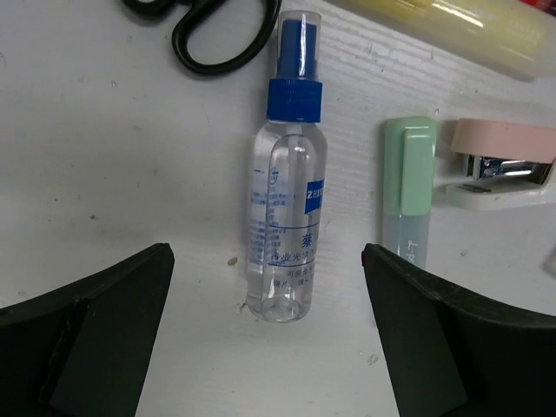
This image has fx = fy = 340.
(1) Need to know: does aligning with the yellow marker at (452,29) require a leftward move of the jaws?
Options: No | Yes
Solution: No
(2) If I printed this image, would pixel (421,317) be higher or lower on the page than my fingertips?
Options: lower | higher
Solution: lower
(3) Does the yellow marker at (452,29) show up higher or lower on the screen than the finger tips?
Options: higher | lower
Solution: higher
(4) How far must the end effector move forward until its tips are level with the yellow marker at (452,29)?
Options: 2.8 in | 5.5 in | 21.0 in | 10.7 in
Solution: 2.8 in
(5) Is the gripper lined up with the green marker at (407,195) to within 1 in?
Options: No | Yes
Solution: No
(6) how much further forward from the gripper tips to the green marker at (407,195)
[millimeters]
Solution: 25 mm
